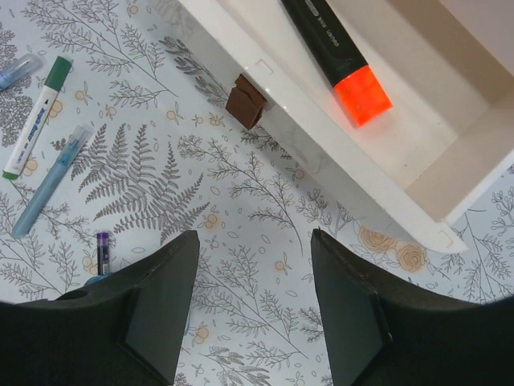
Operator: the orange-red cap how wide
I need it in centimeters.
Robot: 2.5 cm
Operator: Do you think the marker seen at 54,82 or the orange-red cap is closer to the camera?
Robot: The orange-red cap
